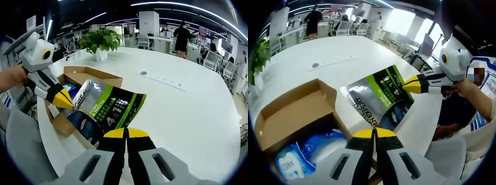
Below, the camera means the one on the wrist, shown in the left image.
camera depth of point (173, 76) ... 43.1 cm.
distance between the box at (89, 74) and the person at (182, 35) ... 258.5 cm.
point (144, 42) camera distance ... 280.0 cm.
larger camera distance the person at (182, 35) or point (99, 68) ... The person at (182, 35).
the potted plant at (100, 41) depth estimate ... 57.0 cm.
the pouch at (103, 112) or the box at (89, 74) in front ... The pouch.
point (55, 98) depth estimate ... 13.3 cm.
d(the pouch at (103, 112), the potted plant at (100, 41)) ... 62.3 cm.
